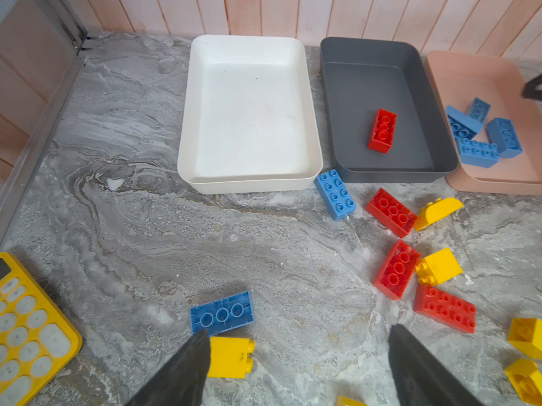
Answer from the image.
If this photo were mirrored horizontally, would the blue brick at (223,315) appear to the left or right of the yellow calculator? left
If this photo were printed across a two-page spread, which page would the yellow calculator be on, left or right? left
